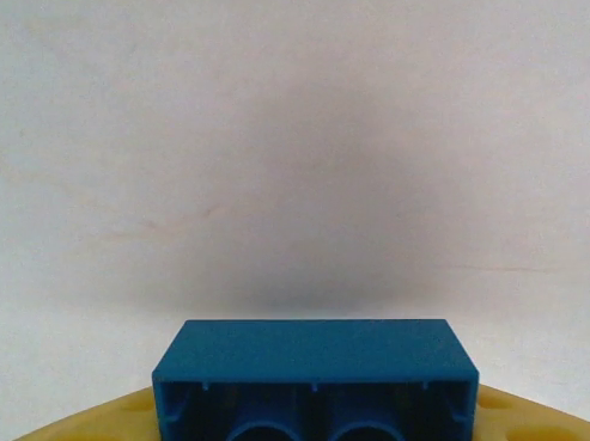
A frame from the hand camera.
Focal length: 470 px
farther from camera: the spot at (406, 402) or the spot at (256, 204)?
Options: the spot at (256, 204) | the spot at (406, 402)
the spot at (256, 204)
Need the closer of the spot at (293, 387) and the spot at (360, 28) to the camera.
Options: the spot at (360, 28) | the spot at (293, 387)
the spot at (293, 387)
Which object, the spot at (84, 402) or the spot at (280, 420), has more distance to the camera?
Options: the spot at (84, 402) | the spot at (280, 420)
the spot at (84, 402)
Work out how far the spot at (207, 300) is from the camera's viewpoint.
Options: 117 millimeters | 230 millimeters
117 millimeters
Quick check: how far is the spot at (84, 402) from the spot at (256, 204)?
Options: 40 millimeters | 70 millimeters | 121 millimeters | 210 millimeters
70 millimeters
